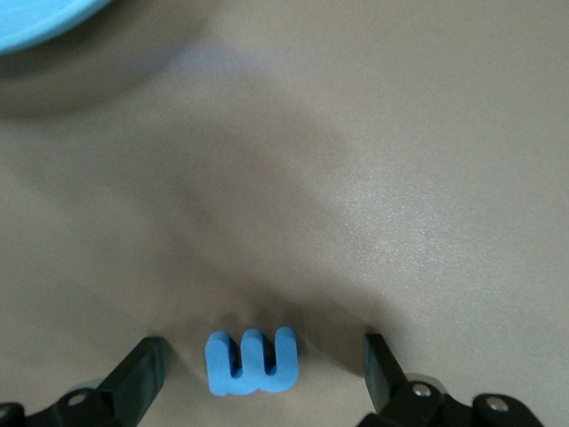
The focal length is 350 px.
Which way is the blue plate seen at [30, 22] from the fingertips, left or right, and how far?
7.1 centimeters to the left, more or less.
